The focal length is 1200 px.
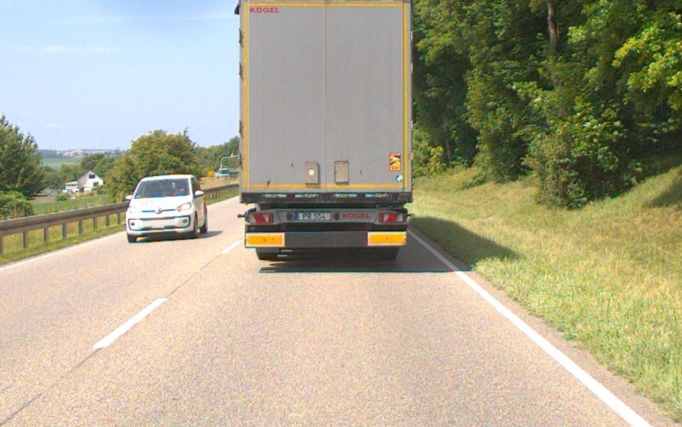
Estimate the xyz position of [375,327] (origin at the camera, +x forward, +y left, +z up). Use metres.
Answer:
(11.70, -0.34, -1.05)

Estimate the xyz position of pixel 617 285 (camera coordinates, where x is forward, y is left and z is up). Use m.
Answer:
(15.51, -3.58, -0.89)

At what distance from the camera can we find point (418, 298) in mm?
14208

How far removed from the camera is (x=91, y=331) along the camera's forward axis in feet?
38.1

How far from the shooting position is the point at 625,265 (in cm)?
1855

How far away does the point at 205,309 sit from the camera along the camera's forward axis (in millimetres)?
13197

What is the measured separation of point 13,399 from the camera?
810cm

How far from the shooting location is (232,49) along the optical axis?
16943 mm

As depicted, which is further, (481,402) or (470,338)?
(470,338)

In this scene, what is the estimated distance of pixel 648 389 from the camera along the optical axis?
836 cm

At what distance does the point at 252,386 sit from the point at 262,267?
10.3 m

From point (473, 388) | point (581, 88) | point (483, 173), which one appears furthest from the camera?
point (483, 173)

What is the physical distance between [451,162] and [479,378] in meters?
70.4

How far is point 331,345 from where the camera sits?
10583 mm

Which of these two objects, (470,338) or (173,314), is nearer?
(470,338)

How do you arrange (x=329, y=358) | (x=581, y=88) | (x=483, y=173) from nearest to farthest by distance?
(x=329, y=358) → (x=581, y=88) → (x=483, y=173)

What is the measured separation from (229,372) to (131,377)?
0.72m

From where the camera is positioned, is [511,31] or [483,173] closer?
[511,31]

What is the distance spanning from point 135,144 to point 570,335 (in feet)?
201

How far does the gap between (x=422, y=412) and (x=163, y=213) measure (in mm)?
22084

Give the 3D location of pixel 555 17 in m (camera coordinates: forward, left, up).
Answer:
(39.01, -7.05, 6.12)

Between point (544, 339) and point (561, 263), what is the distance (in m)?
7.41

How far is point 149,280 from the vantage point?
17.2 meters
